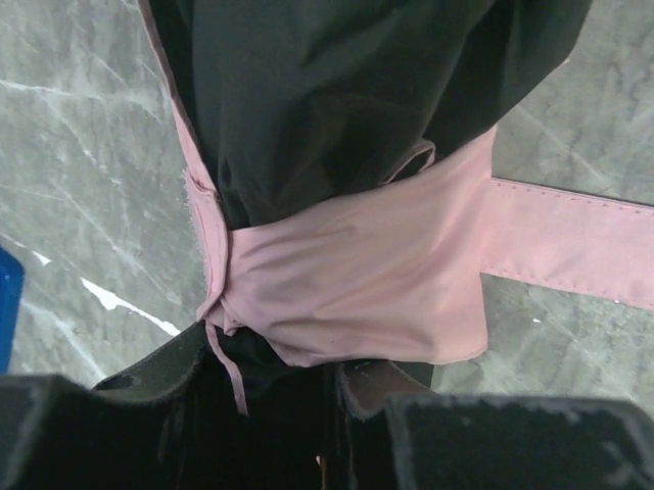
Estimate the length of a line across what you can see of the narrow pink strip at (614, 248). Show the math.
Real size ≈ 2.8 cm
Edges: (606, 298), (623, 202)
Size in the image = √((623 - 606)² + (298 - 202)²) = 97 px
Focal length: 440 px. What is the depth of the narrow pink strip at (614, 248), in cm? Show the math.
Depth = focal length × real size / size in the image = 440 × 2.8 / 97 = 12.7 cm
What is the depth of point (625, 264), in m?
0.122
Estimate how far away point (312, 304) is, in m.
0.084
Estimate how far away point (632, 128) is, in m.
0.111
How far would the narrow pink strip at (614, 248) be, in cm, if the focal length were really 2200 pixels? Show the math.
Depth = focal length × real size / size in the image = 2200 × 2.8 / 97 = 63.5 cm
